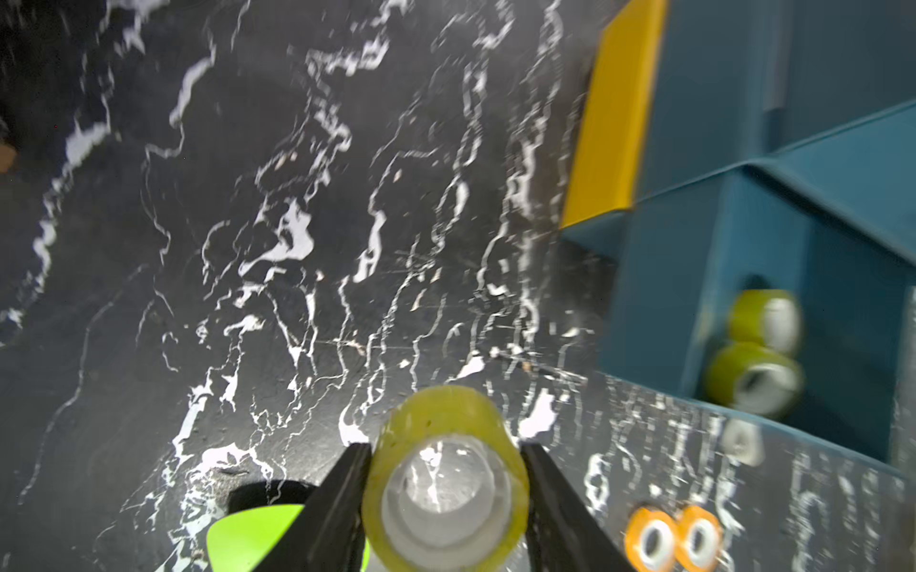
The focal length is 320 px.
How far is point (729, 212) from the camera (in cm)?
16.1
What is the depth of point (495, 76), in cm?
28.4
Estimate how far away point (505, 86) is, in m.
0.287
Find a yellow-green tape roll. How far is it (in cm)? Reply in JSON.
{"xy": [431, 418], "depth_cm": 8.1}
